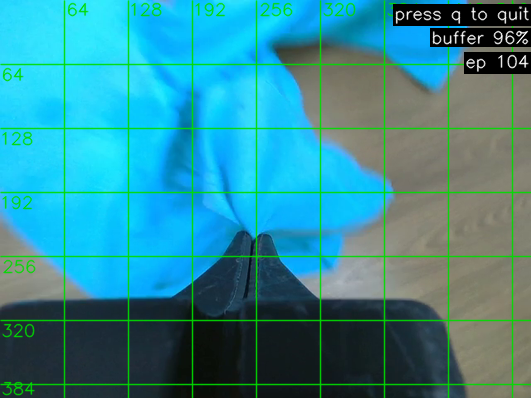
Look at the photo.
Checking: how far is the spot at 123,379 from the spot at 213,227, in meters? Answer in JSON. {"answer_m": 0.241}
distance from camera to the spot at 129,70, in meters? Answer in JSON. {"answer_m": 0.273}
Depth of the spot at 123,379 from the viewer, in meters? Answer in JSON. {"answer_m": 0.029}
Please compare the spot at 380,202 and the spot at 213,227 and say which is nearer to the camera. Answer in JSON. {"answer": "spot at 213,227"}
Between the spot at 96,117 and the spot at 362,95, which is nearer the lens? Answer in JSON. {"answer": "spot at 96,117"}
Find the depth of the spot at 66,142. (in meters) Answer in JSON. {"answer_m": 0.264}
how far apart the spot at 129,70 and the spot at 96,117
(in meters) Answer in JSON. {"answer_m": 0.049}
